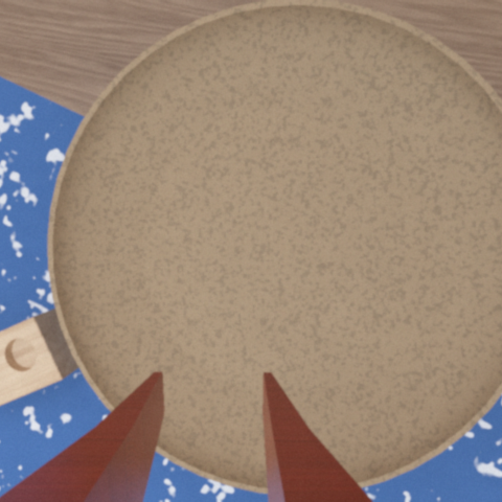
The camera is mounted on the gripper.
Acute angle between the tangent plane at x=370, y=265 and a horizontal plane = 0 degrees
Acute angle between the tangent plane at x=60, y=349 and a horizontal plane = 90 degrees
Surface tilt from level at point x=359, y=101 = 23 degrees
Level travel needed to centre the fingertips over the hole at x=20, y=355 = 5.0 in
